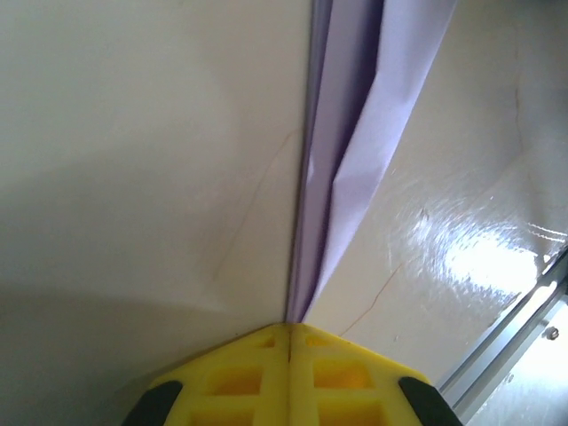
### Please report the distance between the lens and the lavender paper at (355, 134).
0.086 m

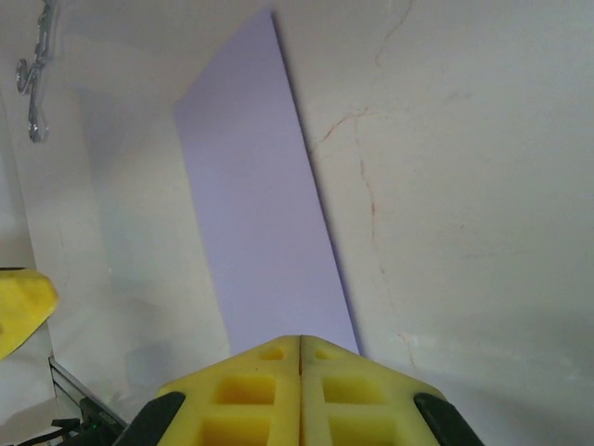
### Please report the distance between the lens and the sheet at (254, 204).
0.179 m

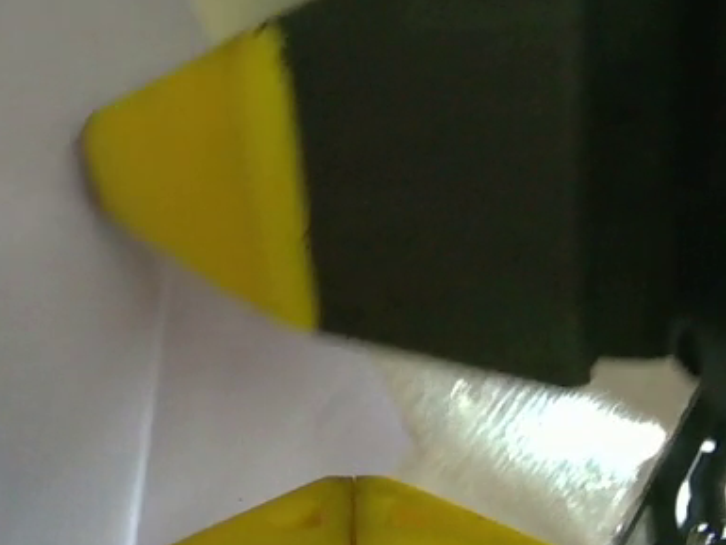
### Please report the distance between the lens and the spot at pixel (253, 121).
0.077 m

